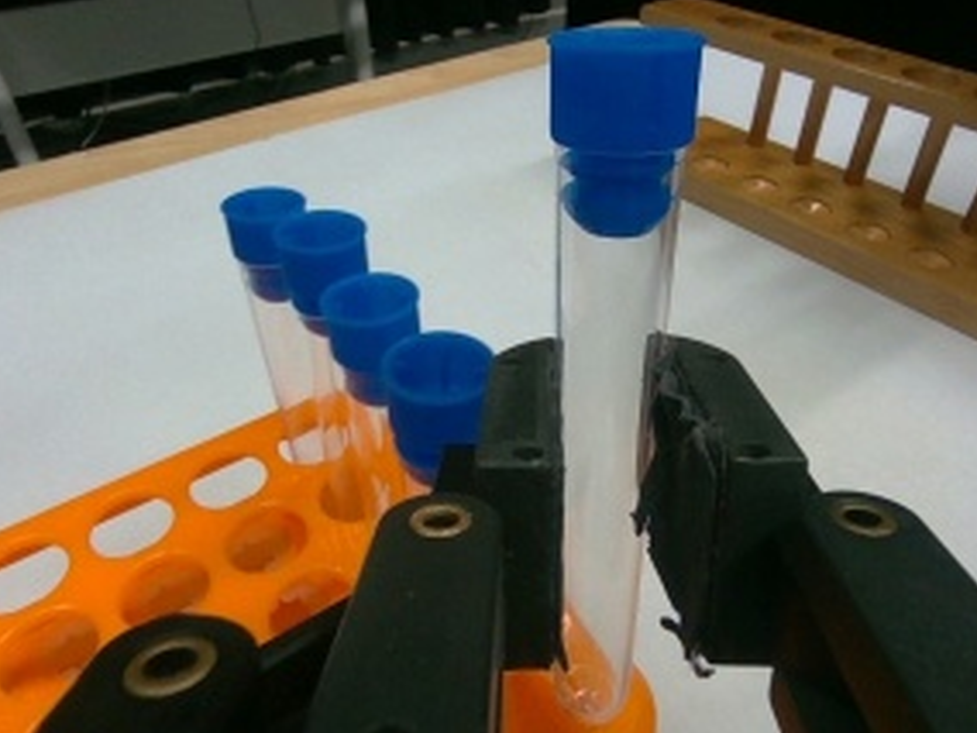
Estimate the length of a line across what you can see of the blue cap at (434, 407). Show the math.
Real size ≈ 1.0 cm
Edge pixels: (390, 407), (479, 407)
Apparent size = 479 − 390 = 89 px
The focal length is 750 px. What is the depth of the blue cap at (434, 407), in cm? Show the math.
Distance from the camera = focal length × real size / apparent size = 750 × 1.0 / 89 = 8.4 cm
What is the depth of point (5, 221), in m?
0.359
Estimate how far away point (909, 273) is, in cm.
31.6
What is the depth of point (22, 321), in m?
0.300
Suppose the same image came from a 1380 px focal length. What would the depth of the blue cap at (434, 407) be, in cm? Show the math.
Distance from the camera = focal length × real size / apparent size = 1380 × 1.0 / 89 = 15.5 cm
